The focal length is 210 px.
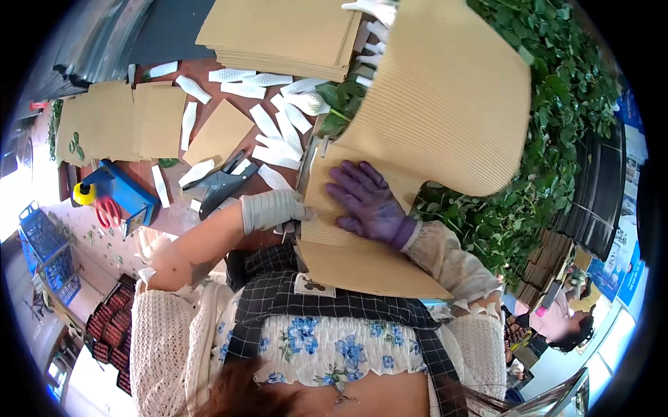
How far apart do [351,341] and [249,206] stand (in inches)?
8.39

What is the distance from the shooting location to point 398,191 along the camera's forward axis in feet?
1.277

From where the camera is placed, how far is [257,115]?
0.331 m

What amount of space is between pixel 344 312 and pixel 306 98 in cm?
30.5

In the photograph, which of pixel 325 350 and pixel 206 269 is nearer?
pixel 325 350

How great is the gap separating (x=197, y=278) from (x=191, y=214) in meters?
0.177

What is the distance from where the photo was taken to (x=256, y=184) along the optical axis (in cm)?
38.5

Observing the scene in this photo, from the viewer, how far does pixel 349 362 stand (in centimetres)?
15.5

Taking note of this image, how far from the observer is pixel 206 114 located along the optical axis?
0.321m

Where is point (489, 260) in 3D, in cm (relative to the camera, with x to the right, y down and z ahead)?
(38.8, 11.2, 39.5)

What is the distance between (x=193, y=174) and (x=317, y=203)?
0.781ft

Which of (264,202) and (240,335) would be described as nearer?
(240,335)

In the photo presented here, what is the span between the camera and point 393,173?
36.8 centimetres

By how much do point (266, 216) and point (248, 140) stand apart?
16.1cm

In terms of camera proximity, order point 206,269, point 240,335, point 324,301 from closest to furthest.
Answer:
point 240,335, point 324,301, point 206,269

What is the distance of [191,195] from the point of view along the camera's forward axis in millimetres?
362

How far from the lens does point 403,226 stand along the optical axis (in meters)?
0.347

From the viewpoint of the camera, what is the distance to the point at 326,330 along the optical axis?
0.177 metres

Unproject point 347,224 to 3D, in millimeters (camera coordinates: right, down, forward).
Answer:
(34, 17, 347)

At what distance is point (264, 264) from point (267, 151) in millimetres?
192

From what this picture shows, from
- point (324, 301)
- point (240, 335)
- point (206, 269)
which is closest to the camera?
point (240, 335)

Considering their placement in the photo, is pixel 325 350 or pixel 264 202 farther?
pixel 264 202

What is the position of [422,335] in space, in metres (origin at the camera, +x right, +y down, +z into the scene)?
(0.105, 0.134, 0.190)
